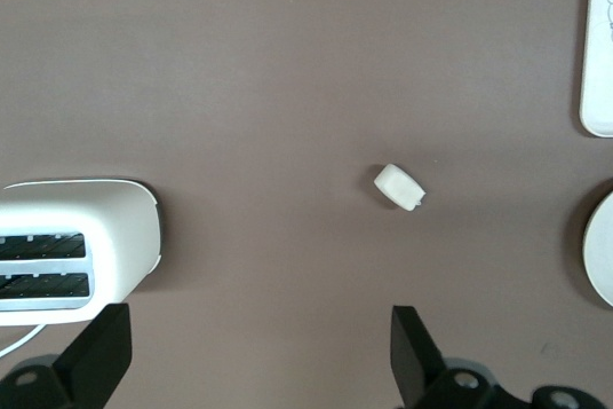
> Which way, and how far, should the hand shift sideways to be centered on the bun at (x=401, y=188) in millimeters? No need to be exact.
It's 154mm right.
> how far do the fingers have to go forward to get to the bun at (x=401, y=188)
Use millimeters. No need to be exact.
Still 402mm.
